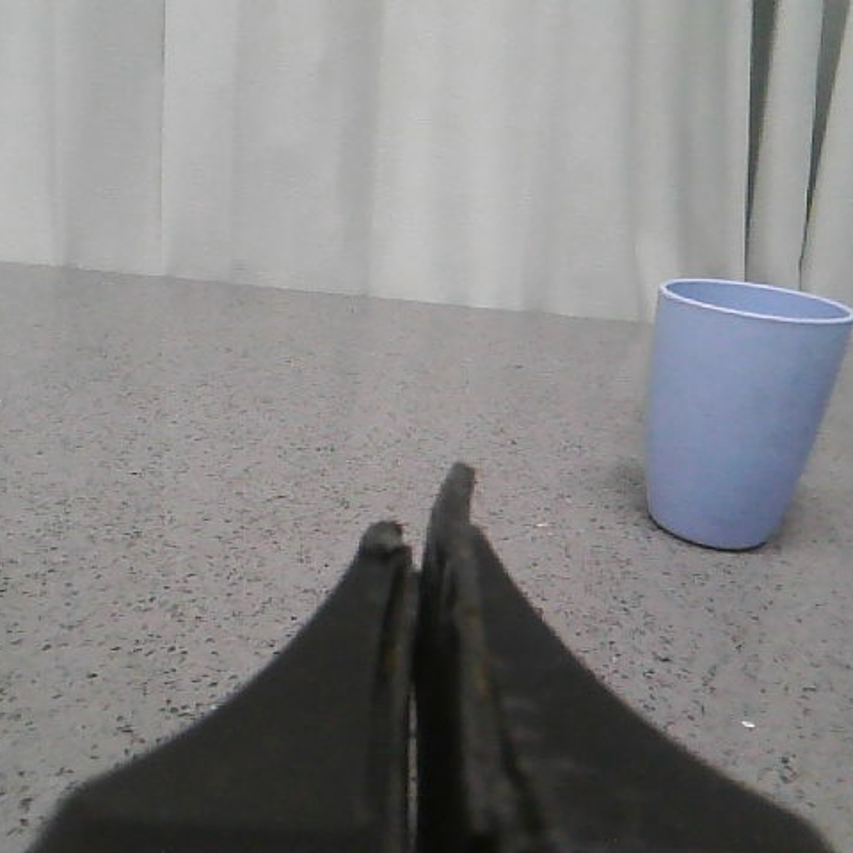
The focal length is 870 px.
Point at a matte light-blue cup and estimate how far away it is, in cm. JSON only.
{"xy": [745, 354], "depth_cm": 33.9}
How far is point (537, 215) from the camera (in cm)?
76.9
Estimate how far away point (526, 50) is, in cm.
72.6
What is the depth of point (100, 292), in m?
0.70
